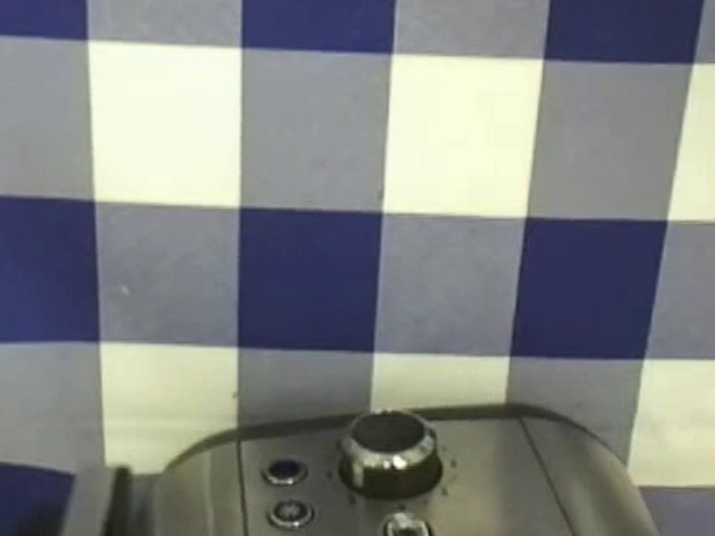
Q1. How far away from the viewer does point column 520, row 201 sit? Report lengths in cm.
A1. 34.1 centimeters

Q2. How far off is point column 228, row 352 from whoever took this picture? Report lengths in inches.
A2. 13.7 inches

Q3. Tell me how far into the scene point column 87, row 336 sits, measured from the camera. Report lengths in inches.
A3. 13.4 inches

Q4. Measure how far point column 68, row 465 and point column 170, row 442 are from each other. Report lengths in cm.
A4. 3.2 centimeters

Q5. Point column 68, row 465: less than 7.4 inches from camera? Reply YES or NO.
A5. NO

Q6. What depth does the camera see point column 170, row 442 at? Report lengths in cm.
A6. 35.5 centimeters

